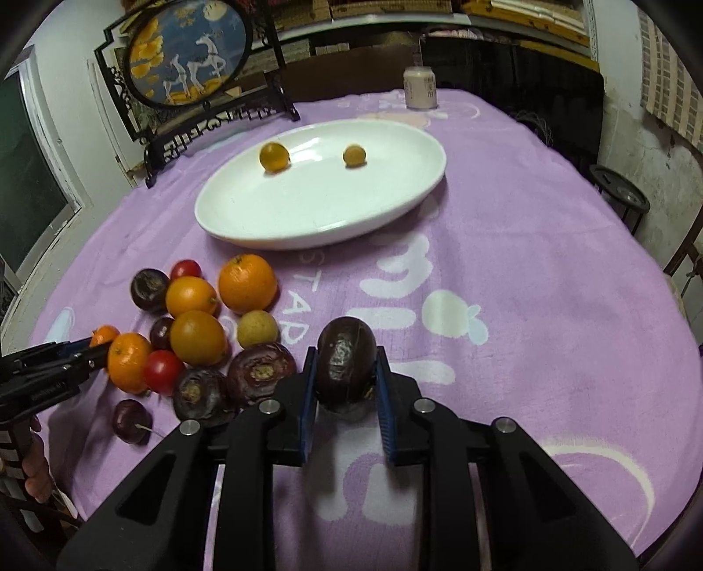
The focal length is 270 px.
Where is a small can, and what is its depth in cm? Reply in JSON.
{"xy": [420, 87], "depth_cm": 39.8}
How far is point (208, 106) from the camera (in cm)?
45.8
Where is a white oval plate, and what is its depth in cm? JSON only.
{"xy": [378, 211], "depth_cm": 16.7}
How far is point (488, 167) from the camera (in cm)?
24.6
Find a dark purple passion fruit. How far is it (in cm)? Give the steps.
Position in the image: (346, 363)
Endpoints: (316, 361), (375, 366)
Size in the image = √((375 − 316)² + (366 − 361)²) = 59 px
True size ≈ 2.4 cm
Depth = focal length × true size ÷ size in the image = 270 × 2.4 ÷ 59 = 11.0 cm
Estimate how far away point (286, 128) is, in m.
0.476
